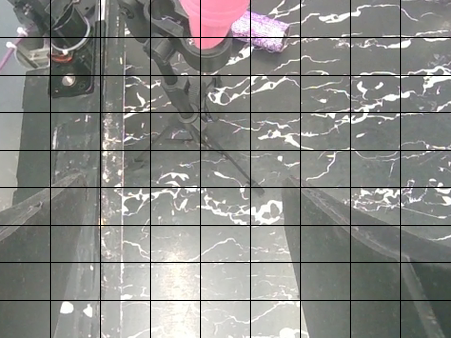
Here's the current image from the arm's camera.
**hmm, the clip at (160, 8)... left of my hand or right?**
Left.

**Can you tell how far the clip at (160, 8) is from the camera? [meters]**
0.222 m.

